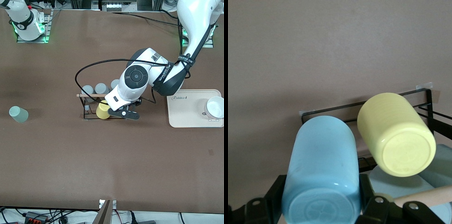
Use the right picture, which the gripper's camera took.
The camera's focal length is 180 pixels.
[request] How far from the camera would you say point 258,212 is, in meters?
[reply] about 0.099 metres
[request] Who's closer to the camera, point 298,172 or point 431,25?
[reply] point 298,172
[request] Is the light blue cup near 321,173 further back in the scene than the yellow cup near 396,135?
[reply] nope
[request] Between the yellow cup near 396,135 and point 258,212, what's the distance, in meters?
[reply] about 0.120 metres
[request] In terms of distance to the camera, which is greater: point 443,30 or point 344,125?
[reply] point 443,30
